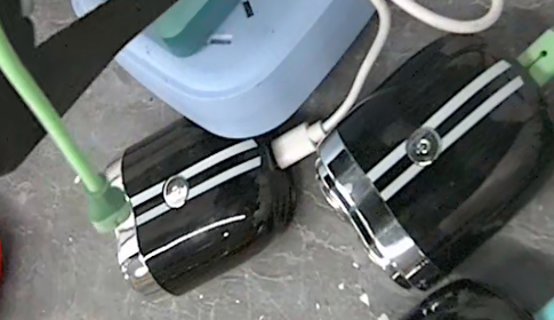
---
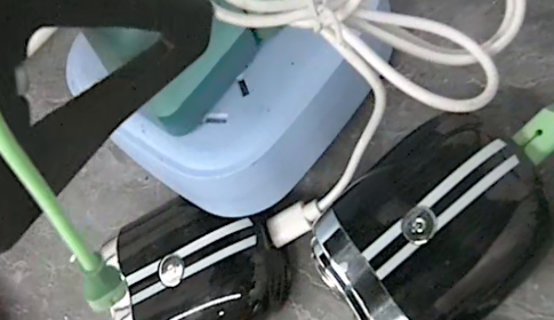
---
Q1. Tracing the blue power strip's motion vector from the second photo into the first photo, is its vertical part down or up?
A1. up

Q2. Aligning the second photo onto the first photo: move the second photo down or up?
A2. up

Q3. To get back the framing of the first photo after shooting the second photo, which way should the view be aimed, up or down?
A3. down

